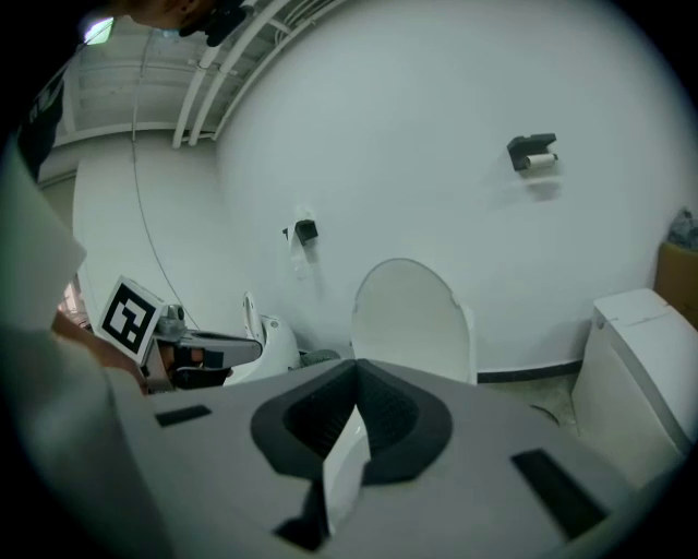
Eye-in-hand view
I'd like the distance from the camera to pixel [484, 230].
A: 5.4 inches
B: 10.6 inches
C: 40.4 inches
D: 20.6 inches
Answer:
D: 20.6 inches
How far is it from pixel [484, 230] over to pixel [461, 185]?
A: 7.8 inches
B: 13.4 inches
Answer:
A: 7.8 inches
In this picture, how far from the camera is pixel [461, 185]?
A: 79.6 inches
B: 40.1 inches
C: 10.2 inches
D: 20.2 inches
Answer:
D: 20.2 inches
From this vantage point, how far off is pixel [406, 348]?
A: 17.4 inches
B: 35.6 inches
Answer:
A: 17.4 inches
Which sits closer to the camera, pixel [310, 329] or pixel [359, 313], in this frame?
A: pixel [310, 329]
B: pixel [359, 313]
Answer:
B: pixel [359, 313]
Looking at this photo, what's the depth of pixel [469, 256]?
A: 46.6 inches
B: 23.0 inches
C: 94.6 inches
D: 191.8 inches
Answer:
B: 23.0 inches
